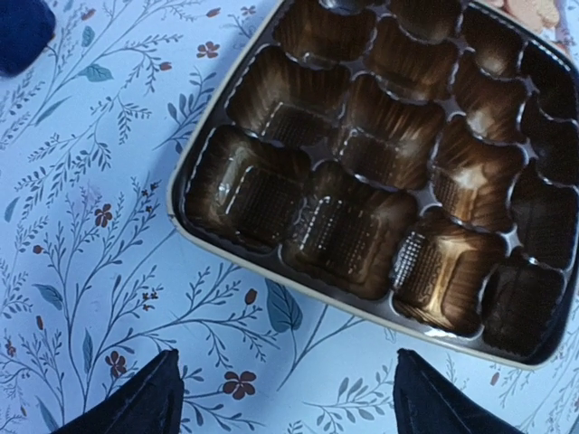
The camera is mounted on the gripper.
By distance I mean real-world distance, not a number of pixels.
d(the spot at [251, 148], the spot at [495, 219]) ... 11.1 cm
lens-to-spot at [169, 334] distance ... 15.3 cm
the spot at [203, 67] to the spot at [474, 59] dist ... 16.3 cm
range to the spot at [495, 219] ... 11.6 cm
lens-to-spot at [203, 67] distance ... 18.3 cm
